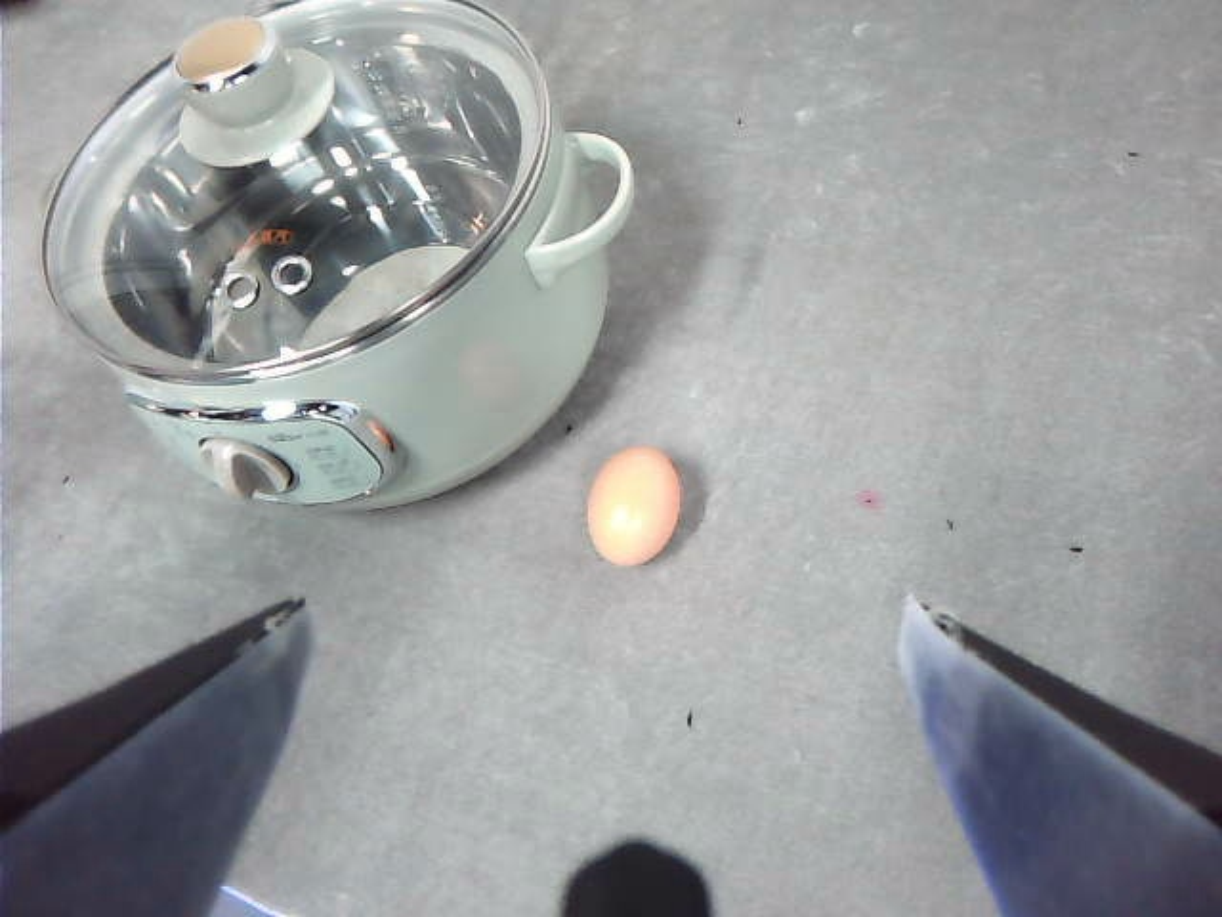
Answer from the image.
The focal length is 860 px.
(1) If a scanner read this picture from top to bottom, which of the egg at pixel (634, 501) or the lid would get scanned last?
Solution: The egg.
(2) If the pot at pixel (325, 243) gets towed away from the middle of the image, which side goes last, left or right?
Solution: Right.
(3) From the camera's spot, on which side of the lid should I tell someone to look for the egg at pixel (634, 501), left or right?
Solution: Right.
(4) If crop_x is updated from the lid's center x to the egg at pixel (634, 501)'s center x, does the crop move toward the right or left?
Solution: Right.
